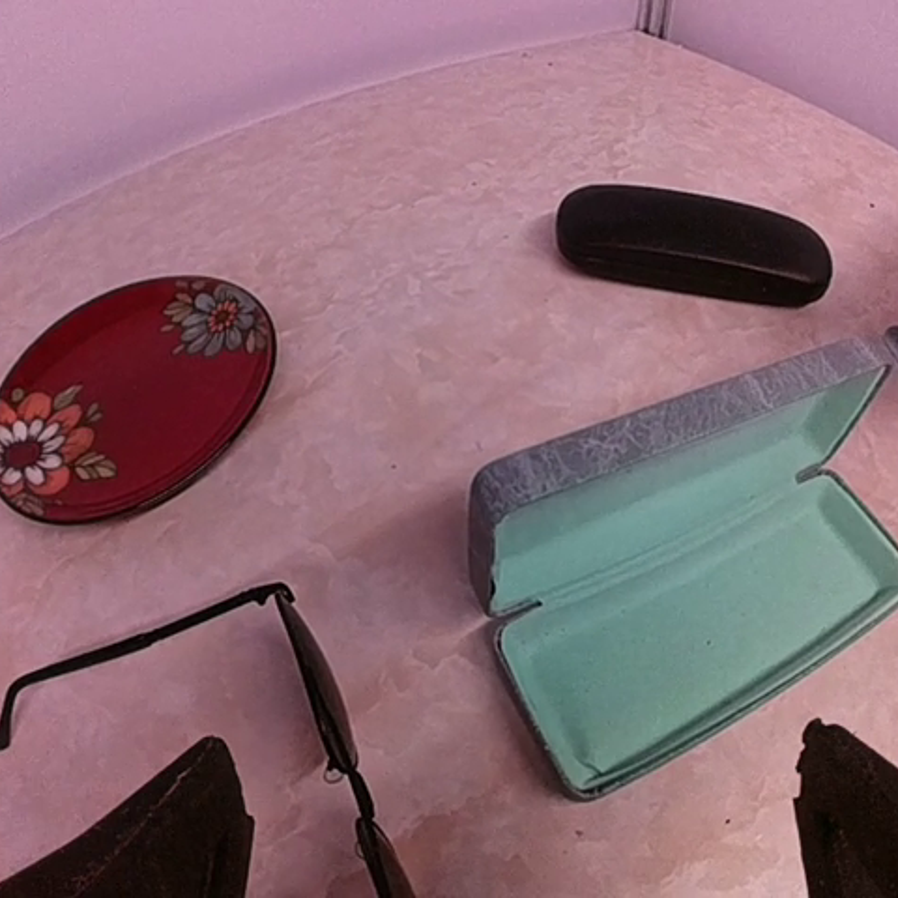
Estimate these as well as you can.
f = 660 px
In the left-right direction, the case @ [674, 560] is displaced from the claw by 0.060 m right.
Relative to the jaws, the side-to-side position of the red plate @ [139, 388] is 0.183 m left.
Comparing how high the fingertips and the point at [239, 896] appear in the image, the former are higher.
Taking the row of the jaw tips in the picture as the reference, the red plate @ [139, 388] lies above it.
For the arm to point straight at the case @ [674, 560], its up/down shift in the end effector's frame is 0.055 m down.
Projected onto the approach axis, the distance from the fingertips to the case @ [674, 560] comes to 0.134 m.
